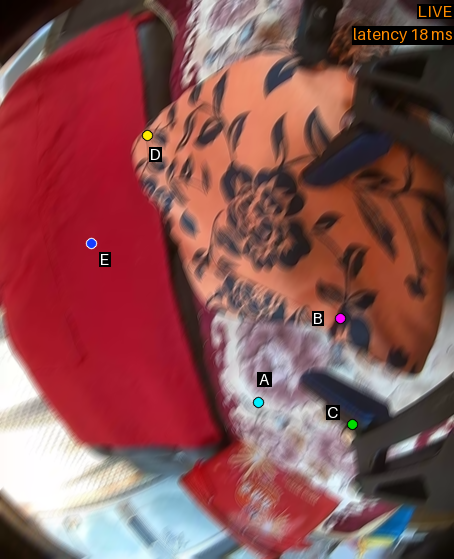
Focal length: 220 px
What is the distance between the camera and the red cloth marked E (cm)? 32.2
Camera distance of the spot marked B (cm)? 12.7
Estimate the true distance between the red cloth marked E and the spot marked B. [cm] 40.2
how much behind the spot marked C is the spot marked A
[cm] 23.2
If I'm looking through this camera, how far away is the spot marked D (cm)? 18.5
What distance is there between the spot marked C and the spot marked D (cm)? 29.2
